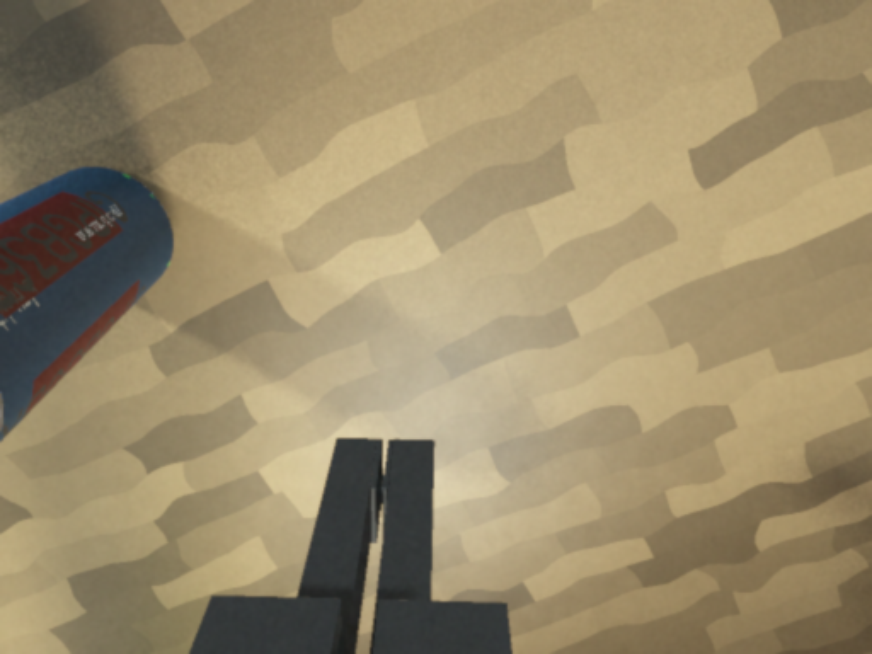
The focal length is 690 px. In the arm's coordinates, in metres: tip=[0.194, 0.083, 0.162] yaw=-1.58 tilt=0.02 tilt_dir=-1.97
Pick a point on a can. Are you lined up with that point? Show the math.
Can: at (70, 275)
Spot straight below the gripper: (406, 246)
Gap right in the image ≈ -0.096 m
Gap up in the image ≈ 0.017 m, after correcting for the viewing angle (in raw pixels, the point is below the landing spot)
Image right, in the arm's axes = (cos(yaw), sin(yaw)) = (cos(-1.58), sin(-1.58)) = (-0.009, -1.000)
Image up, in the arm's axes = (-sin(yaw), cos(yaw)) = (1.000, -0.009)
Move = gap right * image right + gap up * image up = -0.096 * (-0.009, -1.000) + 0.017 * (1.000, -0.009) = (0.018, 0.096) m
Goal = tip + move = (0.194, 0.083) + (0.018, 0.096) = (0.212, 0.179) m
Length of the move = sqrt(0.018^2 + 0.096^2) = 0.098 m
Lined up (within 0.02 m)? 0.098 >= 0.02, so no
